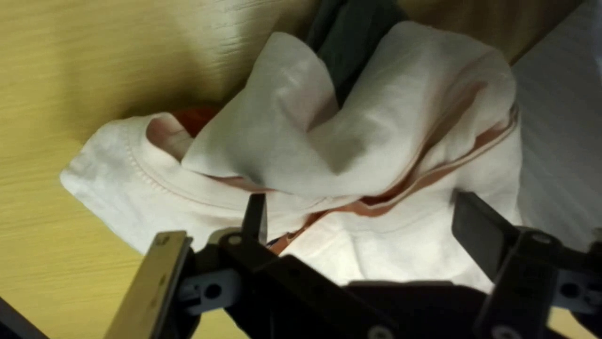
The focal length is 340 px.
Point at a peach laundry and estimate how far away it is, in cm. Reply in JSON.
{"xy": [291, 155], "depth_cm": 14.9}
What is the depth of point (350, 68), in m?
0.177
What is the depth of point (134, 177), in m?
0.177
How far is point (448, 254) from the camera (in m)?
0.181
